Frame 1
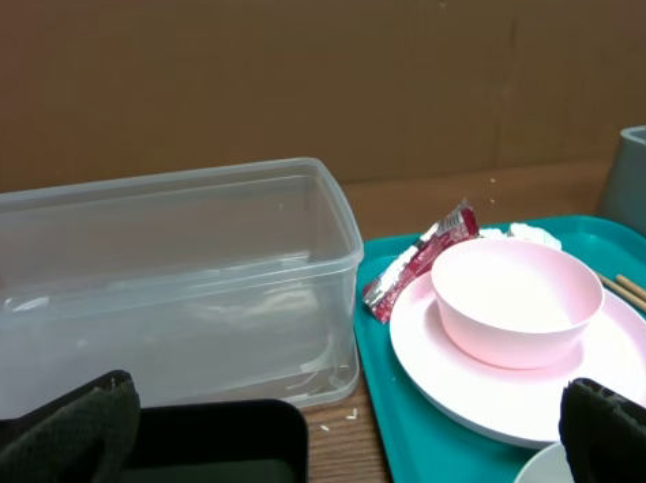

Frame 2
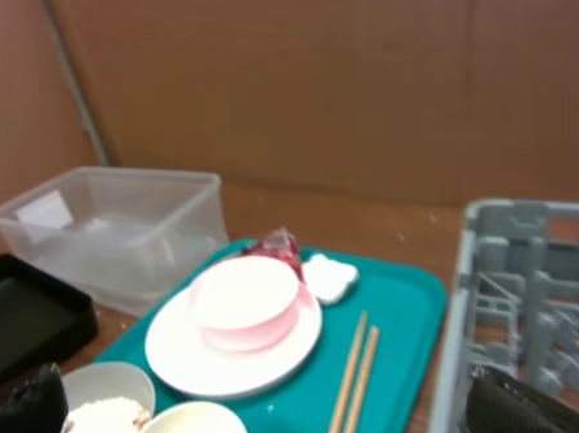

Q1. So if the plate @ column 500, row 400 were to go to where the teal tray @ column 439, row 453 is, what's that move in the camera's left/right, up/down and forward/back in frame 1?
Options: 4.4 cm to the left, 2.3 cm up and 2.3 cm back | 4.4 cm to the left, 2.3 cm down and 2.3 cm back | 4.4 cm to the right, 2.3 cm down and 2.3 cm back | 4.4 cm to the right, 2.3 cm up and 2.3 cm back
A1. 4.4 cm to the left, 2.3 cm down and 2.3 cm back

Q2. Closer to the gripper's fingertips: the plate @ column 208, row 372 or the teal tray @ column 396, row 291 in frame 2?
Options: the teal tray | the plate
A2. the plate

